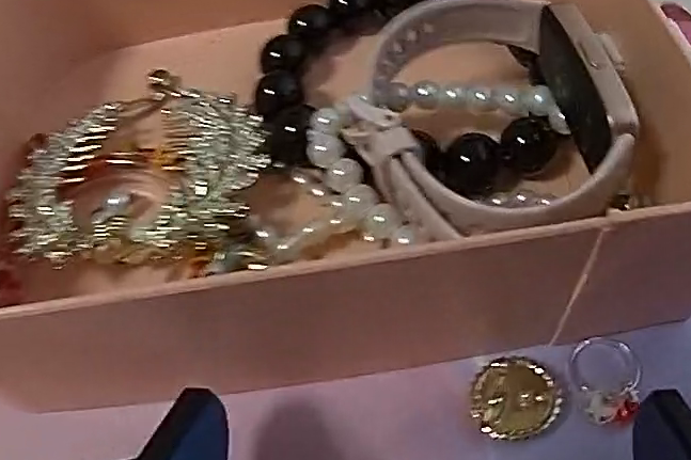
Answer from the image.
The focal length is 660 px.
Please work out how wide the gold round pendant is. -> It's about 2.0 cm across.
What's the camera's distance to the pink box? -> It's about 18.6 cm away.
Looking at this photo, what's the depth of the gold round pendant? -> Roughly 13.7 cm from the viewpoint.
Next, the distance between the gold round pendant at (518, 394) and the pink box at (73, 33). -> It's about 17.4 cm.
